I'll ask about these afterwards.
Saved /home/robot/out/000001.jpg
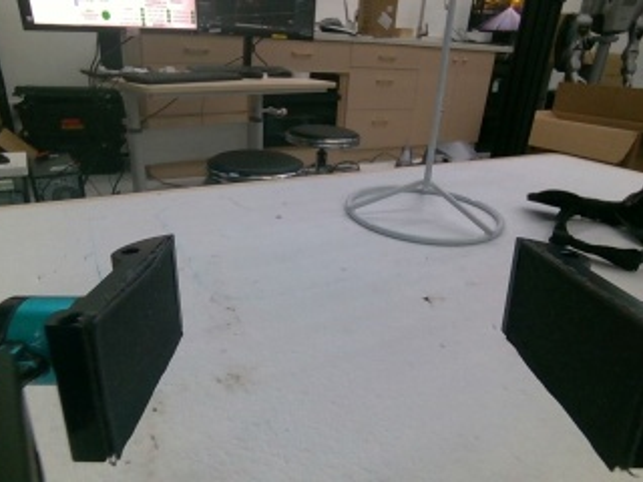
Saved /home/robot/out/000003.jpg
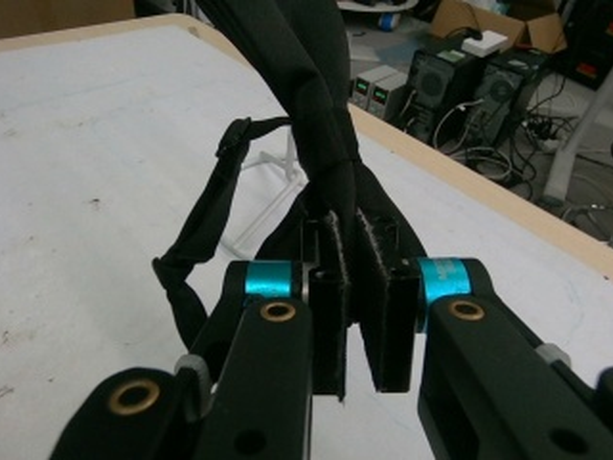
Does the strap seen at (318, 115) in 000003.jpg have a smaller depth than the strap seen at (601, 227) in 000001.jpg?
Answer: yep
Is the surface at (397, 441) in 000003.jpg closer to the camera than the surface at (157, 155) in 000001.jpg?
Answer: yep
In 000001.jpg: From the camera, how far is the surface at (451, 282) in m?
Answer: 0.290 m
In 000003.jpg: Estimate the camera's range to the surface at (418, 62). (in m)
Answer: 1.472 m
